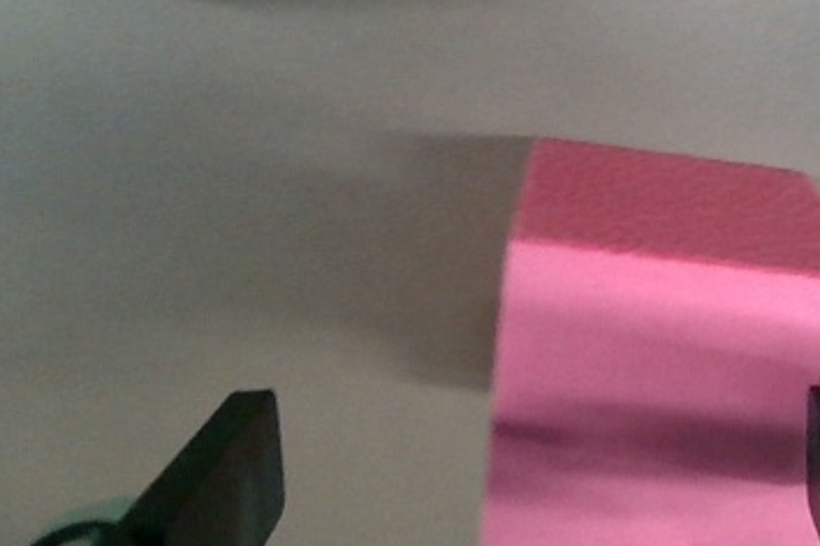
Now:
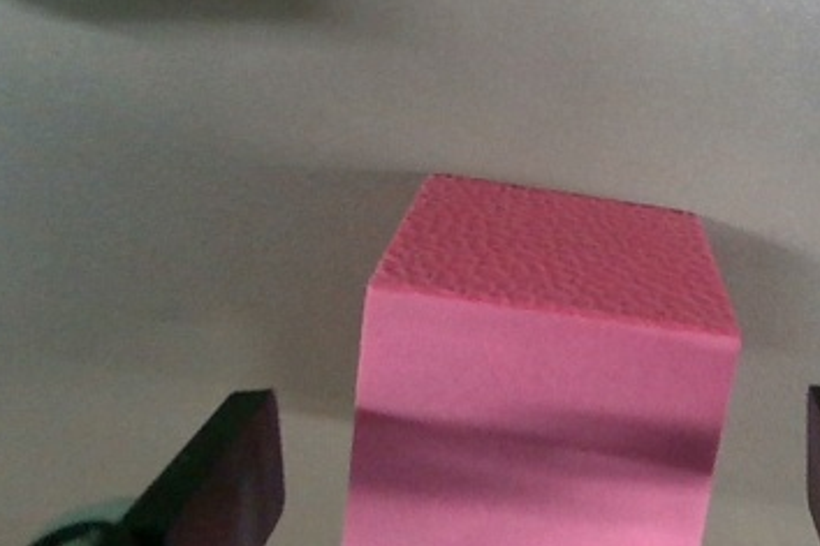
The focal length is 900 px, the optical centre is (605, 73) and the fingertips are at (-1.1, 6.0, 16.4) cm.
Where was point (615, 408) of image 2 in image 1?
[756, 356]
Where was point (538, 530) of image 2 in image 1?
[678, 482]
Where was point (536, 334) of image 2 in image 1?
[676, 284]
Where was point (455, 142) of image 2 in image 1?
[562, 106]
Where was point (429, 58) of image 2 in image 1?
[533, 23]
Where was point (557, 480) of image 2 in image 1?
[697, 431]
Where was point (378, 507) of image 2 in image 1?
[520, 461]
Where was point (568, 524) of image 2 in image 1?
[709, 474]
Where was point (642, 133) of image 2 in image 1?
[750, 93]
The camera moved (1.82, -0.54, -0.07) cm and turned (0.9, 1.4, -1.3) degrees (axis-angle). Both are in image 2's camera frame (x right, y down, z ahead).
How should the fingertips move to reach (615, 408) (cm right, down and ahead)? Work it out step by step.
Match in image 1: (756, 356)
Lens distortion: small
With the camera's turn undone = (756, 356) rotated by (-0.9, -1.4, 1.3) degrees = (728, 374)
Shift in x = 728 - 615 = 113 px
Pixels from centre = 728 - 605 = 123 px
Depth = (focal length × move right - pixels from centre × move ahead) / shift = (900 × 1.82 - 123 × (-0.07)) / 113 = (1638 - (-8.61)) / 113 = 1646.61 / 113 = 14.6 cm
Right of the camera = (x - centre x) × depth / focal length = (615 - 605) × 14.6 / 900 = 0.2 cm
Down from the camera = (y - centre y) × depth / focal length = (408 - 73) × 14.6 / 900 = 5.4 cm
From the fingertips = (right, down, depth) - fingertips = (0.2, 5.4, 14.6) - (-1.1, 6.0, 16.4) = (1.3, -0.6, -1.8) cm
Between the fingers? yes
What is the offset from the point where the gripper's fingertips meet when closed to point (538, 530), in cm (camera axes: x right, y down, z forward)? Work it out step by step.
Match in image 1: (678, 482)
Lens distortion: small
With the camera's turn undone = (678, 482) rotated by (-0.9, -1.4, 1.3) degrees = (647, 500)
Shift in x = 647 - 538 = 109 px
Pixels from centre = 647 - 605 = 42 px
Depth = (focal length × move right - pixels from centre × move ahead) / shift = (900 × 1.82 - 42 × (-0.07)) / 109 = (1638 - (-2.94)) / 109 = 1640.94 / 109 = 15.1 cm
Right of the camera = (x - centre x) × depth / focal length = (538 - 605) × 15.1 / 900 = -1.1 cm
Down from the camera = (y - centre y) × depth / focal length = (530 - 73) × 15.1 / 900 = 7.7 cm
From the fingertips = (right, down, depth) - fingertips = (-1.1, 7.7, 15.1) - (-1.1, 6.0, 16.4) = (0.0, 1.7, -1.3) cm
Between the fingers? maybe
